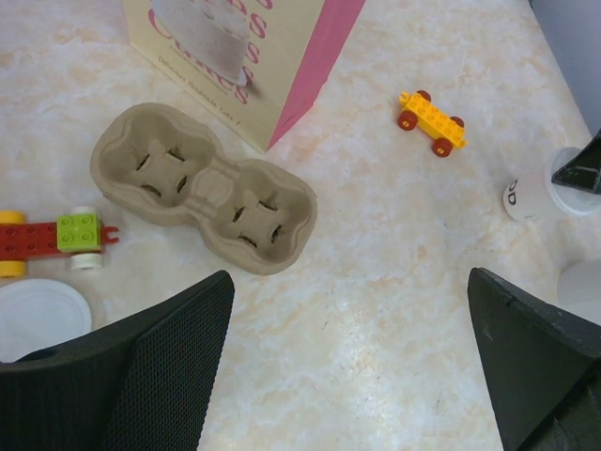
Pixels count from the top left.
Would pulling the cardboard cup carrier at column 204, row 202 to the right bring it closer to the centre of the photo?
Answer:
Yes
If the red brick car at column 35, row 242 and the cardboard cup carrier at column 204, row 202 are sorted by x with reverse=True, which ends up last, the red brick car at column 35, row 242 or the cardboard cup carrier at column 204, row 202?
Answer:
The red brick car
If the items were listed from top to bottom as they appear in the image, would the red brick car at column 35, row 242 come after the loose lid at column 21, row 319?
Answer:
No
